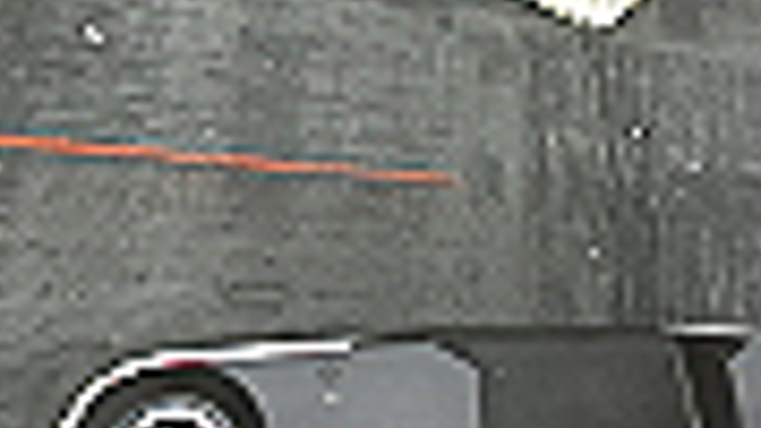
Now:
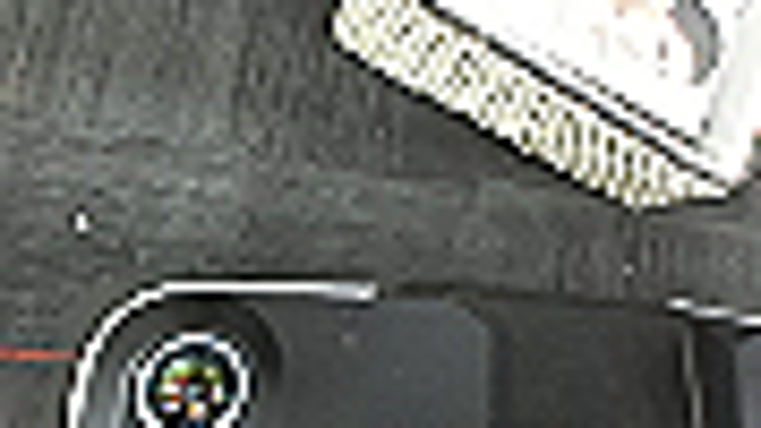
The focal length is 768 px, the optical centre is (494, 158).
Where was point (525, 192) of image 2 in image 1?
[495, 16]
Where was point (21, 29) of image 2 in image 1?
out of view
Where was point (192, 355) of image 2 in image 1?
moved
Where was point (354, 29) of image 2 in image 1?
out of view
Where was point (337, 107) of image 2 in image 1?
out of view
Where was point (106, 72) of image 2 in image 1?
out of view
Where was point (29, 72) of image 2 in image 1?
out of view
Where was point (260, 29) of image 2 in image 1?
out of view
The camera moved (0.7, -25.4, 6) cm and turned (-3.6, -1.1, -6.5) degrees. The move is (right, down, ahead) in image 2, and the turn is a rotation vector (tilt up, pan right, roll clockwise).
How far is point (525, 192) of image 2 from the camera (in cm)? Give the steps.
In image 1: (495, 16)
Lens distortion: small
With the camera's turn undone = (495, 16) rotated by (3.6, 1.1, 6.5) degrees = (529, -33)
Parallax in y = -33 - 192 = -225 px
Pixels from centre = -33 - 158 = -191 px
Depth = (focal length * move down - pixels from centre * move ahead) / parallax = (768 * (-25.4) - (-191) * 6) / (-225) = (-19507.2 - (-1146)) / (-225) = -18361.2 / (-225) = 81.6 cm
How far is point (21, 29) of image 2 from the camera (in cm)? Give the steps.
In image 1: out of view, so can't triangulate
Depth by eye: about 65.4 cm
